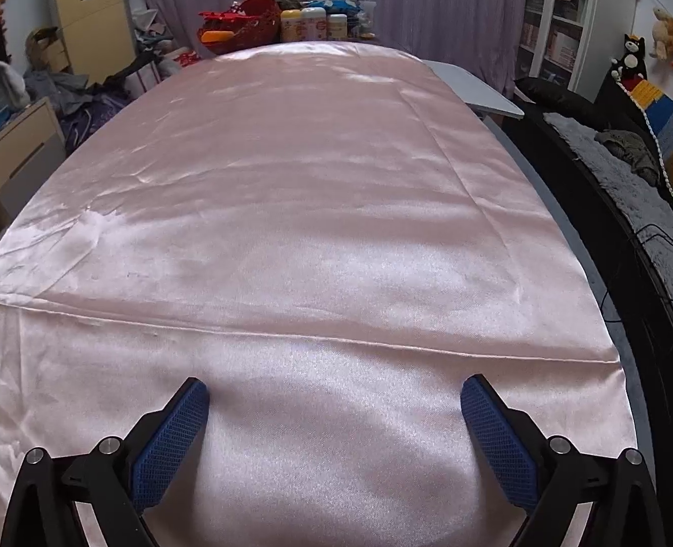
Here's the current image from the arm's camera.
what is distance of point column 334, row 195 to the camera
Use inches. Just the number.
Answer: 7.1
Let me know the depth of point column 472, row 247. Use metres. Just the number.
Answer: 0.155
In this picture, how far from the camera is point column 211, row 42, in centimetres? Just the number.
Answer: 49.7
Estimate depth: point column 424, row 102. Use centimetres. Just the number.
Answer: 30.2
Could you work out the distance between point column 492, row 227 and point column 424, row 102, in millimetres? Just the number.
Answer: 214
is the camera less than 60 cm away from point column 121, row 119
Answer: yes
